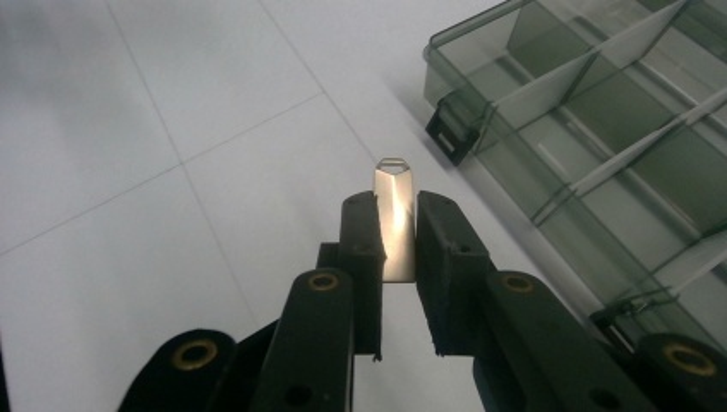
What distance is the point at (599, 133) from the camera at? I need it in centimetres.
About 19.9 cm.

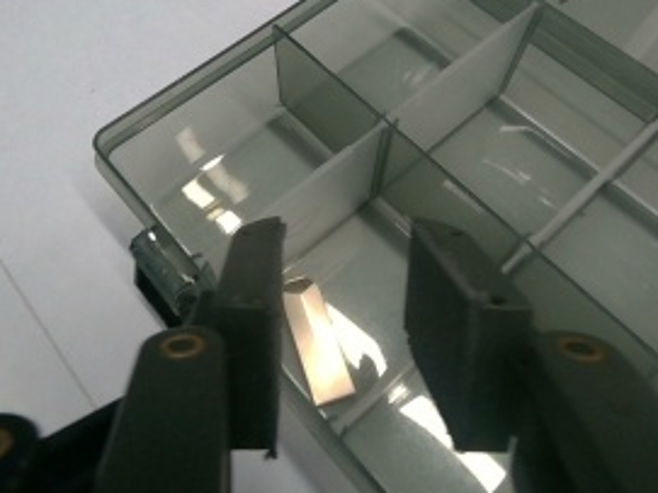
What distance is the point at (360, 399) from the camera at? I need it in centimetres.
About 15.2 cm.

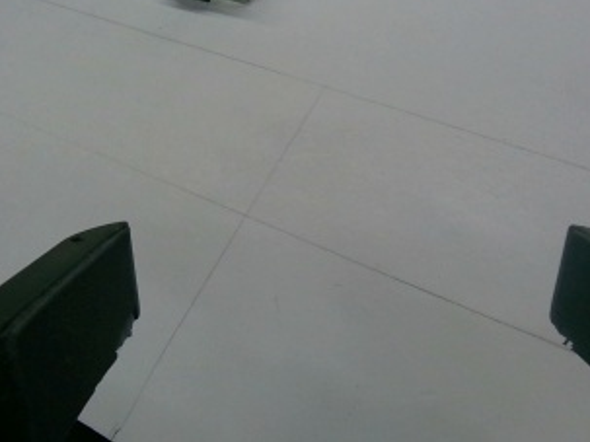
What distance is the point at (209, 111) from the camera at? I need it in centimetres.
About 24.1 cm.

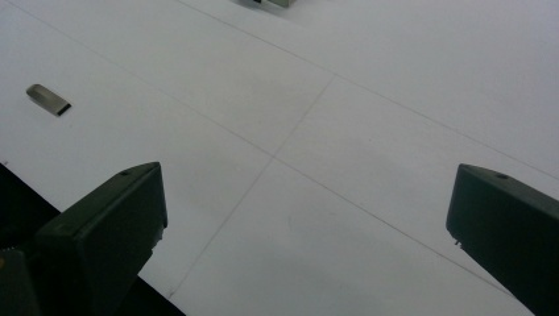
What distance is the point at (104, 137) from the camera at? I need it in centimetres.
About 21.1 cm.

